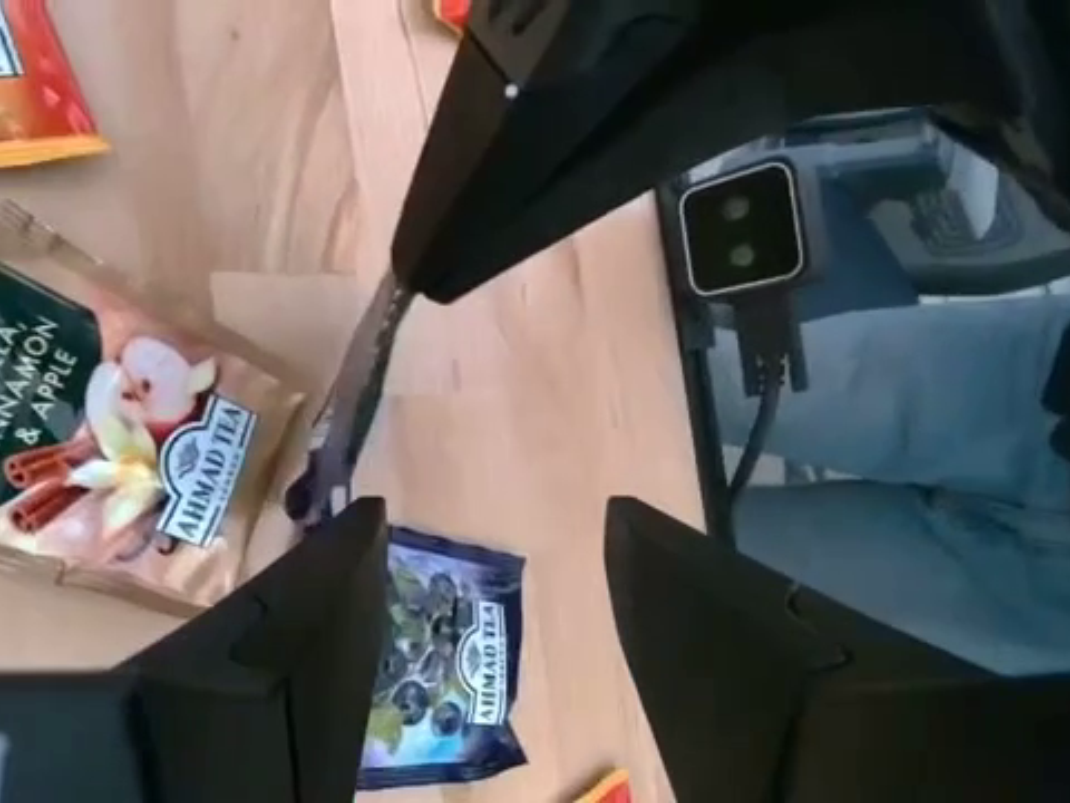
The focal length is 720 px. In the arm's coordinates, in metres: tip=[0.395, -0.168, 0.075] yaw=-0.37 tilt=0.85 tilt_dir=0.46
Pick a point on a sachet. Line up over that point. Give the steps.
Sachet: pixel (351, 413)
Going straight down, the gripper lands at: (272, 553)
Offset right in the image ≈ -0.015 m, after correcting for the viewing angle (in raw pixels, the point is right of the landing spot)
Offset up in the image ≈ 0.021 m
Image right, in the arm's axes = (cos(yaw), sin(yaw)) = (cos(-0.37), sin(-0.37)) = (0.932, -0.362)
Image up, in the arm's axes = (-sin(yaw), cos(yaw)) = (0.362, 0.932)
Move = offset right × image right + offset up × image up = -0.015 × (0.932, -0.362) + 0.021 × (0.362, 0.932) = (-0.006, 0.025) m
Goal = tip + move = (0.395, -0.168) + (-0.006, 0.025) = (0.389, -0.143) m
Distance to move = √((-0.006)² + 0.025²) = 0.026 m
Lined up before the move (within 0.02 m)? 0.026 ≥ 0.02, so no
